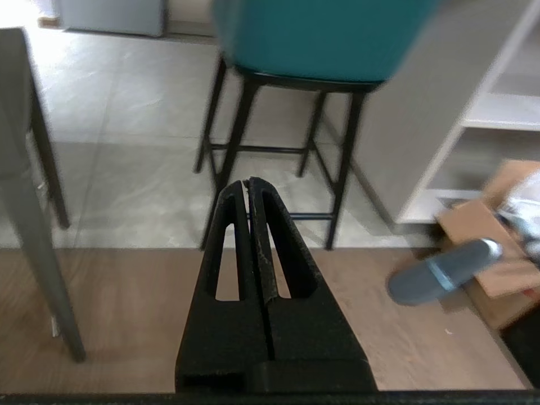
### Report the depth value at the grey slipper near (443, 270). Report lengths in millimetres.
I'd estimate 964 millimetres.

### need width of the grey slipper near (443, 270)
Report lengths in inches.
4.1 inches

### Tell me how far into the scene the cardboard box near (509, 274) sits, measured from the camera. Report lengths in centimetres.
Somewhere near 89.1 centimetres.

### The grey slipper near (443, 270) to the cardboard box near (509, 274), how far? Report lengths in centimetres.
Around 14.1 centimetres, point to point.

